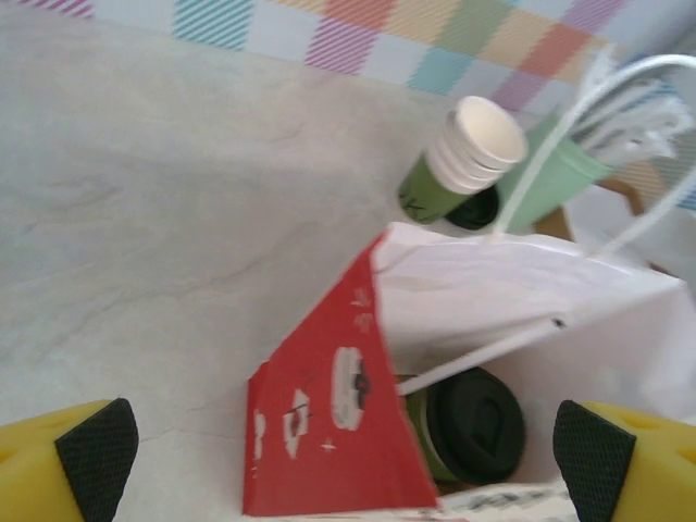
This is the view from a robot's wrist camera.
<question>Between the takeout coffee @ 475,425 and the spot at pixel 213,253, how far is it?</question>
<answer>28.3 cm</answer>
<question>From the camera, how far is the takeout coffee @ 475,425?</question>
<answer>31.2 cm</answer>
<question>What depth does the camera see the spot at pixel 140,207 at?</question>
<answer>41.6 cm</answer>
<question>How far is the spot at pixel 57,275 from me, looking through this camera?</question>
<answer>35.8 cm</answer>
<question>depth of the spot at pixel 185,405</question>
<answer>35.3 cm</answer>
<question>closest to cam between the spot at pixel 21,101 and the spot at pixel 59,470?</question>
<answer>the spot at pixel 59,470</answer>
